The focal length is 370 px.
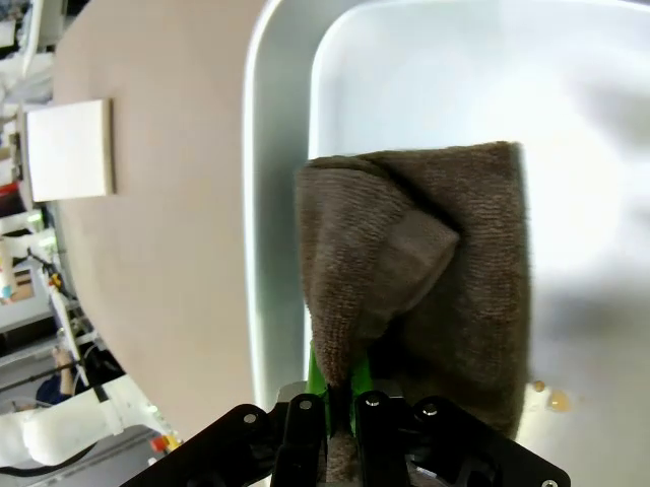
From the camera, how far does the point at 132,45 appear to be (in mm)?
275

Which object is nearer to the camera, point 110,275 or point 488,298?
point 488,298

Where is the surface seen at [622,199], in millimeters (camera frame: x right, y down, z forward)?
(89, -15, 85)

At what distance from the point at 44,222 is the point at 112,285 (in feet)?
6.719

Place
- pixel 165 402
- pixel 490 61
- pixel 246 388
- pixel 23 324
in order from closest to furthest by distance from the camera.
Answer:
pixel 490 61 → pixel 246 388 → pixel 165 402 → pixel 23 324

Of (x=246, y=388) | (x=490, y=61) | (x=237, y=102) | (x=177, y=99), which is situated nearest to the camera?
(x=490, y=61)

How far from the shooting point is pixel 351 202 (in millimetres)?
115

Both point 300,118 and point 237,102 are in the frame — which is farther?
point 237,102

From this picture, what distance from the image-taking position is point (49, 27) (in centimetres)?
92.6

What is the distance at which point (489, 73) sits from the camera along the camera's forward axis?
0.104m

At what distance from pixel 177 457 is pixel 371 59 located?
5.81 inches

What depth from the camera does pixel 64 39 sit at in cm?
48.0

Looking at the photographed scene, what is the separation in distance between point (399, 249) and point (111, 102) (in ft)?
1.215

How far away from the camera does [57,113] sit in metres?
0.317

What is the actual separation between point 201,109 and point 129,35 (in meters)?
0.170

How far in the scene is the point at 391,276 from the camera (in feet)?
0.373

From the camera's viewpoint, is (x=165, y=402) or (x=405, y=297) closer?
(x=405, y=297)

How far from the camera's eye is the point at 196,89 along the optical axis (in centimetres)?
21.6

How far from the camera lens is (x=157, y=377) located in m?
0.417

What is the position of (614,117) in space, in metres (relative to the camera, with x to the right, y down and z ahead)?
(0.086, -0.039, 0.081)

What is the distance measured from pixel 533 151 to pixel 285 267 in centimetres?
12.0

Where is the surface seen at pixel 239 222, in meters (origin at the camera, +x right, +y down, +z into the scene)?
(-0.050, -0.016, 0.214)

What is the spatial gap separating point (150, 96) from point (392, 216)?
251mm
